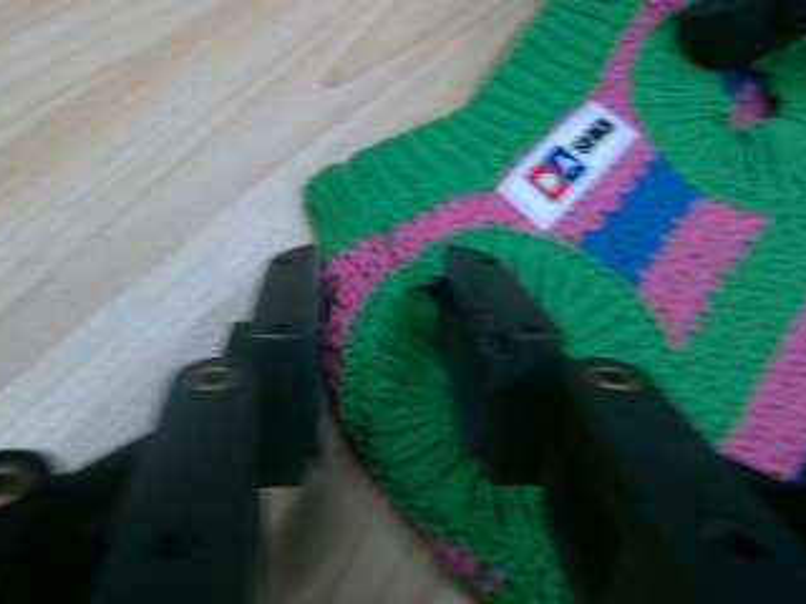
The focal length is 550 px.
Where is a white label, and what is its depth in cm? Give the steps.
Pixel: (545, 184)
Opposite edges: (544, 138), (590, 184)
Size in pixels = sqrt((590 - 544)**2 + (184 - 138)**2) = 65 px
True size ~ 1.5 cm
Depth = focal length * true size / size in pixels = 550 * 1.5 / 65 = 12.7 cm
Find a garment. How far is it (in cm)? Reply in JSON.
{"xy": [658, 182], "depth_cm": 12.5}
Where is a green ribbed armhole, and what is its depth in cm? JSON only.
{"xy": [442, 162], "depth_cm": 11.3}
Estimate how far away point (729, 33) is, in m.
0.132
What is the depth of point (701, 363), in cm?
10.1
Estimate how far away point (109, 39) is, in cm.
13.9
